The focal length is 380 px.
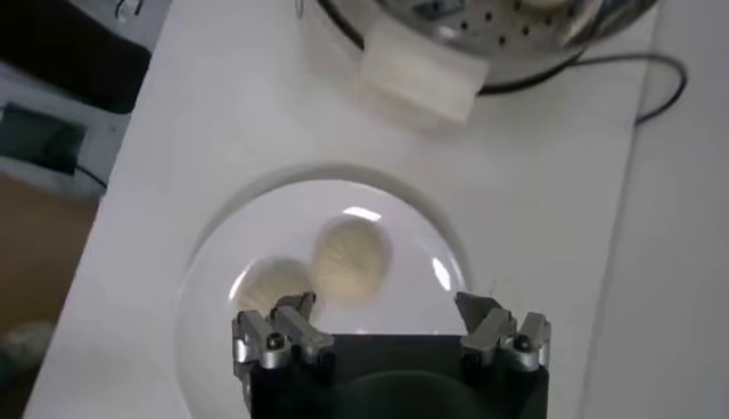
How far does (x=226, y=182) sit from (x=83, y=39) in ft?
2.185

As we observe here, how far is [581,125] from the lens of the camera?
1.595 ft

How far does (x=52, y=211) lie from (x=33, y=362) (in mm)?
414

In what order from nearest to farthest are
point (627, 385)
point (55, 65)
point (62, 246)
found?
1. point (627, 385)
2. point (55, 65)
3. point (62, 246)

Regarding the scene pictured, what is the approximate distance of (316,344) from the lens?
14.9 cm

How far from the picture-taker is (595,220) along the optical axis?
18.97 inches

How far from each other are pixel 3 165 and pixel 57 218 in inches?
7.01

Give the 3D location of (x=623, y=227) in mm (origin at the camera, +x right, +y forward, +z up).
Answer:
(327, 481, -17)

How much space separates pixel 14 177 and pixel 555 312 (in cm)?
119.2

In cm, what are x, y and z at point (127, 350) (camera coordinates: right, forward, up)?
(-24.6, 38.1, -13.8)

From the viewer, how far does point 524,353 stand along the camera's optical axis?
0.147m

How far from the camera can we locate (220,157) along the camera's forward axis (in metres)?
0.408

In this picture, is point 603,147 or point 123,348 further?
point 603,147

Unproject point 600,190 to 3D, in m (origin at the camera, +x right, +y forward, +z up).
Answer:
(0.300, 0.485, 0.030)

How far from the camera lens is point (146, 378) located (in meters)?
0.382

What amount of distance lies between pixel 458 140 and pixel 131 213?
37.1 cm

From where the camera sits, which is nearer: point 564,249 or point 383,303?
point 383,303

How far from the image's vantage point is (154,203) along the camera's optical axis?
15.51 inches

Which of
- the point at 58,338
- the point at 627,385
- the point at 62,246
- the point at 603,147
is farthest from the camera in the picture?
the point at 62,246

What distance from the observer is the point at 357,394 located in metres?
0.128

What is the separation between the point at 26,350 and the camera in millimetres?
1014

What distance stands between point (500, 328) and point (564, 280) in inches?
14.11

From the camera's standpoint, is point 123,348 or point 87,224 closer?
point 123,348
